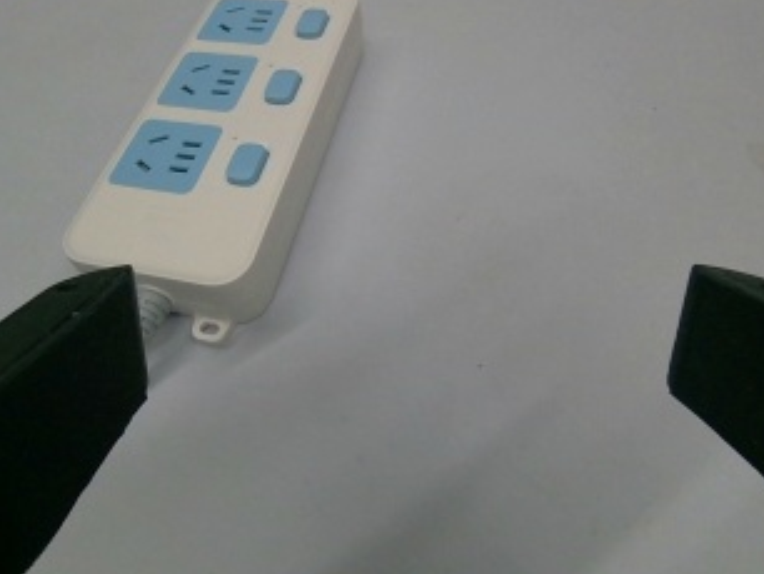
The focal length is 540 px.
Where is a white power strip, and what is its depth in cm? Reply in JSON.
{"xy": [193, 208], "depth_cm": 18.7}
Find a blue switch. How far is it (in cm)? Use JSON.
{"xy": [250, 155], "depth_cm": 19.4}
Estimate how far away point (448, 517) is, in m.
0.156
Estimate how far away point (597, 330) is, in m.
0.182
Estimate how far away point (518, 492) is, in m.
0.158
